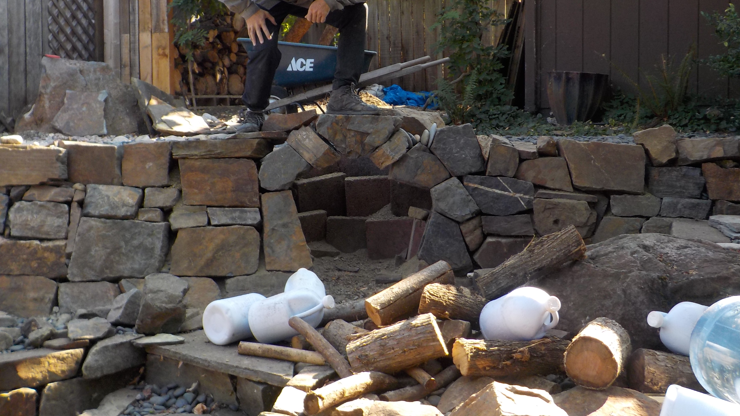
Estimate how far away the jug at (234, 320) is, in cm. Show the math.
Edge pixels: (208, 339), (265, 297)
Physical size ≈ 25.4 cm
Size in pixels = √((265 − 208)² + (339 − 297)²) = 71 px
Focal length ≈ 720 px
Distance = focal length × physical size / size in pixels = 720 × 25.4 / 71 = 257.6 cm
